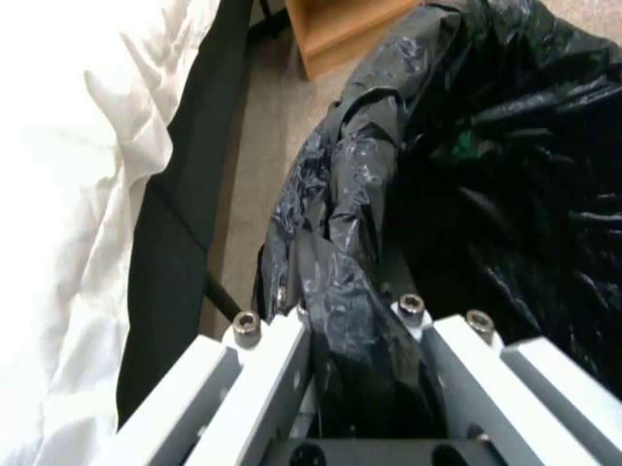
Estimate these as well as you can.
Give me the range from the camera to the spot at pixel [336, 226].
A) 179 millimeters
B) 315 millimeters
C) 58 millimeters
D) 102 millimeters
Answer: D) 102 millimeters
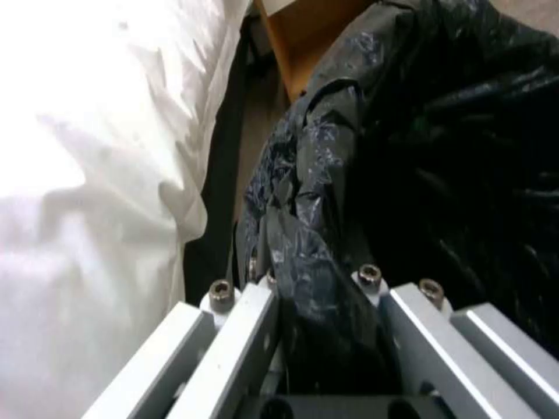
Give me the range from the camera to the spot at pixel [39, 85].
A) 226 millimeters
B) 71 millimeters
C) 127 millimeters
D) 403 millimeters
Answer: A) 226 millimeters
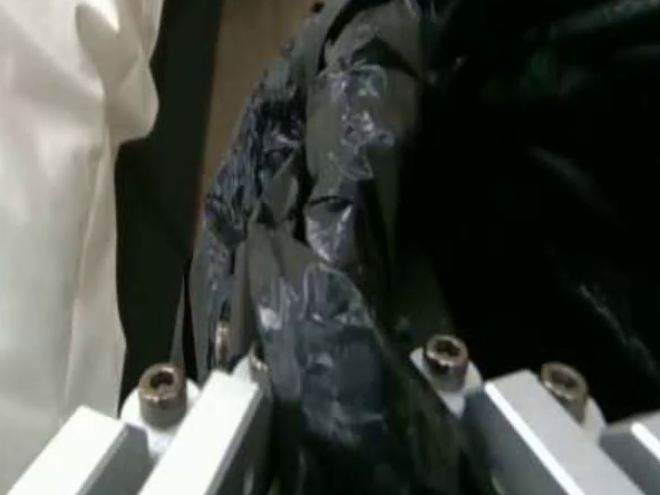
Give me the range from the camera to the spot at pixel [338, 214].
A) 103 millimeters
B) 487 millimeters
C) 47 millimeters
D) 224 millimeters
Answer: A) 103 millimeters
